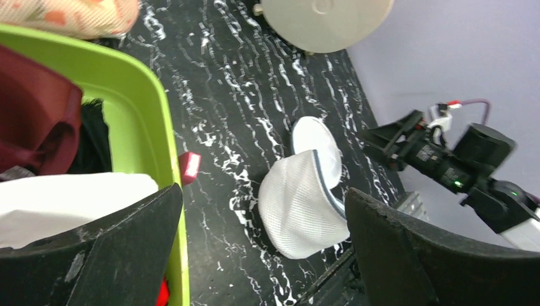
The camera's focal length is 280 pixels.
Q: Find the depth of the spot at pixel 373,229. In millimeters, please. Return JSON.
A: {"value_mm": 105}
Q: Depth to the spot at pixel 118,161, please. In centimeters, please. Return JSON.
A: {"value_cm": 35.7}
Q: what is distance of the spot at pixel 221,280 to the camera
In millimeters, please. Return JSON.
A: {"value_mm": 408}
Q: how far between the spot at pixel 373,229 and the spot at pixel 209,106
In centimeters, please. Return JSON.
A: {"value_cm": 40.3}
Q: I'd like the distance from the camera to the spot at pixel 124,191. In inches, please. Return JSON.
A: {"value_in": 9.5}
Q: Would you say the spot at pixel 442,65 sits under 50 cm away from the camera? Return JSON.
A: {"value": false}
